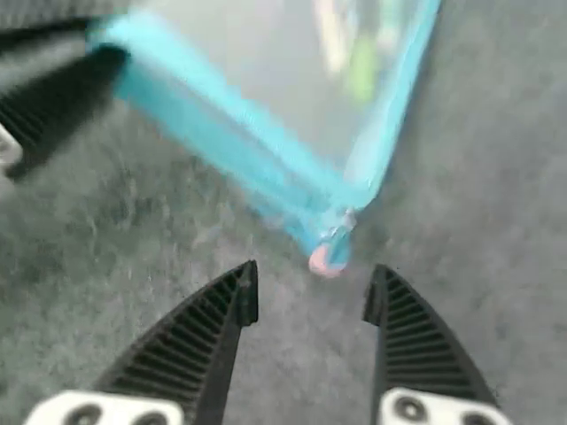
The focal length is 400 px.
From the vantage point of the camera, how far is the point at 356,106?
0.853ft

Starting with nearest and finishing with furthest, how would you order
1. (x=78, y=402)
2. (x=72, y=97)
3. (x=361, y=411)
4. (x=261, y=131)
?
1. (x=78, y=402)
2. (x=72, y=97)
3. (x=261, y=131)
4. (x=361, y=411)

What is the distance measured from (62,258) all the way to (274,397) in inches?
6.09

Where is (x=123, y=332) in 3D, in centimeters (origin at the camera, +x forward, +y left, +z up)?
(24.3, 10.2, -7.2)

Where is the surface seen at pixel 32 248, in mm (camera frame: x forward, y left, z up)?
(236, 153, -21)

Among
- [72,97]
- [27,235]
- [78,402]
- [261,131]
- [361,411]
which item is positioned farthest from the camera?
[361,411]

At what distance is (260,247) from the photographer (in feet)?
0.83

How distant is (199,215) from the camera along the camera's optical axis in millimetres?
248

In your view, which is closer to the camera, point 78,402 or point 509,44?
point 78,402

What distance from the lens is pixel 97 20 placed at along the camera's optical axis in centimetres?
15.2

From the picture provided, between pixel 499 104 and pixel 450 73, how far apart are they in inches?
1.61

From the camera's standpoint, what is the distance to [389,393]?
0.08 meters

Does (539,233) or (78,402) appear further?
(539,233)

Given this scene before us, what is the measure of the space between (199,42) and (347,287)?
0.18 m

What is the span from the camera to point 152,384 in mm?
78

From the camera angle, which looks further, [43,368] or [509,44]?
[509,44]

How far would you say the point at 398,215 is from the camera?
0.27m

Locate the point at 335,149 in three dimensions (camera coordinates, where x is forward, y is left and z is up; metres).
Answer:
(0.258, -0.028, 0.041)

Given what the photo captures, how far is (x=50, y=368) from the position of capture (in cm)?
23.8

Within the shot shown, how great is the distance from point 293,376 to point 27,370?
0.524ft

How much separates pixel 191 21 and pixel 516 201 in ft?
0.80

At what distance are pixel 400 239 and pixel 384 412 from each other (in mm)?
200

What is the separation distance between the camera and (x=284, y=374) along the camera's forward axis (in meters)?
0.26
